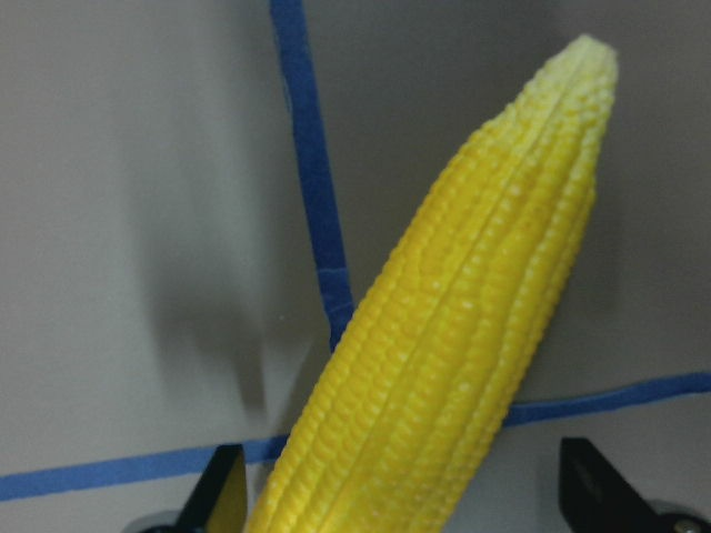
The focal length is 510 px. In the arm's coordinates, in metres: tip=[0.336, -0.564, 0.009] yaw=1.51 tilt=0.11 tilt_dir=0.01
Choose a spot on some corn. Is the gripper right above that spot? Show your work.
Corn: at (488, 289)
Going straight down, the gripper lands at: (398, 452)
Gap right in the image ≈ 0.020 m
Gap up in the image ≈ 0.058 m
Image right, in the arm's axes = (cos(yaw), sin(yaw)) = (cos(1.51), sin(1.51)) = (0.061, 0.998)
Image up, in the arm's axes = (-sin(yaw), cos(yaw)) = (-0.998, 0.061)
Move = gap right × image right + gap up × image up = 0.020 × (0.061, 0.998) + 0.058 × (-0.998, 0.061) = (-0.057, 0.023) m
Target = tip + move = (0.336, -0.564) + (-0.057, 0.023) = (0.279, -0.541) m
Length of the move = √((-0.057)² + 0.023²) = 0.061 m
Lined up (within 0.02 m)? 0.061 ≥ 0.02, so no
